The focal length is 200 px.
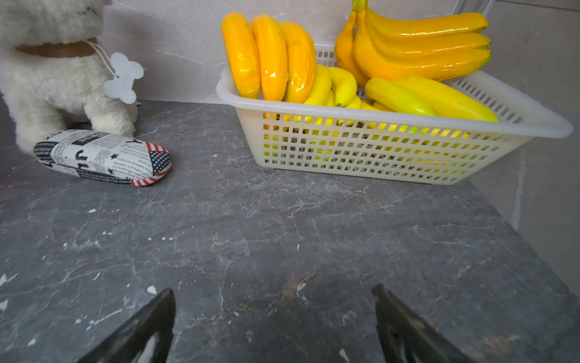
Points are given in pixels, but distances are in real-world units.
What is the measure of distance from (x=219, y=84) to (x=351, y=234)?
19.9cm

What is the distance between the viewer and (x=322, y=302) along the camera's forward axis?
17.1cm

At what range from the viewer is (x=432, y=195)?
0.858 ft

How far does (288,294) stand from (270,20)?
10.40 inches

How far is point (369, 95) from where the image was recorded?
0.31 metres

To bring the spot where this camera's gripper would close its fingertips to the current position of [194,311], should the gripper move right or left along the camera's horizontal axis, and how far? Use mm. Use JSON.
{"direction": "left", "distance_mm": 68}

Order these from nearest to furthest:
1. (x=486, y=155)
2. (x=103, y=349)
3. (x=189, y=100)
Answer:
1. (x=103, y=349)
2. (x=486, y=155)
3. (x=189, y=100)

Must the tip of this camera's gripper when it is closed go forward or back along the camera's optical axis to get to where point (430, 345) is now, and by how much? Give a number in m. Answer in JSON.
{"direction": "back", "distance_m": 0.033}

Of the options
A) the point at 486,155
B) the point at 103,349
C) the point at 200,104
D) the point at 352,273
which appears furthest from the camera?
the point at 200,104

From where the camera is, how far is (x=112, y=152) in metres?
0.23

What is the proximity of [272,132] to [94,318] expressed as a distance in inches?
8.21

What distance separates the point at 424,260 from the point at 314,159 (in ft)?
0.49

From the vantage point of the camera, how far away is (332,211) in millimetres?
235

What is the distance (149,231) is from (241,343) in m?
0.14

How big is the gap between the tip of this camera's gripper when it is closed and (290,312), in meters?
0.09

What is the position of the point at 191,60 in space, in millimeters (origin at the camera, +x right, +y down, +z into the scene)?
(-169, -217, 392)

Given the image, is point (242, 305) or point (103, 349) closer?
point (103, 349)

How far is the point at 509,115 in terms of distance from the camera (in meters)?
0.24

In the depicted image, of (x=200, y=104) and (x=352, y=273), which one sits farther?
(x=200, y=104)

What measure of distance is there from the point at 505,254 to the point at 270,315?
249mm

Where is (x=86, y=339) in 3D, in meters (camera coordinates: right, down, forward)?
(-0.139, 0.106, 0.146)

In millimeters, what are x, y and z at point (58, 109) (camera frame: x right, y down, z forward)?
(-290, -89, 266)

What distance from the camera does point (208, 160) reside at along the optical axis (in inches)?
11.30

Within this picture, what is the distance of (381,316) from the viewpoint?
3.47 inches

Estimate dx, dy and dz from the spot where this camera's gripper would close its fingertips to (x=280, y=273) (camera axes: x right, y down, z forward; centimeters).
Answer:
(0.0, 2.8, 9.0)

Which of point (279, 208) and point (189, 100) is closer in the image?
point (279, 208)

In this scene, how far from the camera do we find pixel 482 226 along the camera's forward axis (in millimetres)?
233
